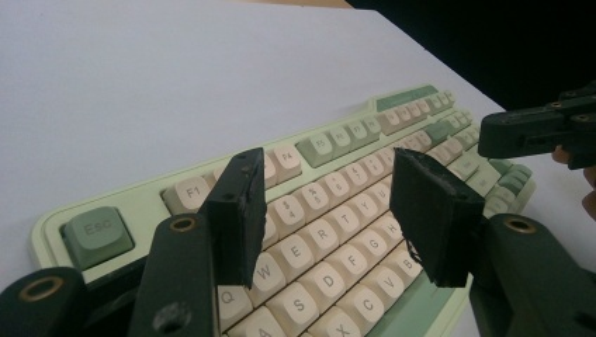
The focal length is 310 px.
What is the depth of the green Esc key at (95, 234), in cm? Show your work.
Physical size ≈ 1.9 cm
Edges: (85, 213), (107, 260)
Size in pixels = √((107 − 85)² + (260 − 213)²) = 52 px
Depth = focal length × physical size / size in pixels = 310 × 1.9 / 52 = 11.3 cm
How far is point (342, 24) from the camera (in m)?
0.45
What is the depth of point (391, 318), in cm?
14.1
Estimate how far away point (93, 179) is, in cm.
16.2
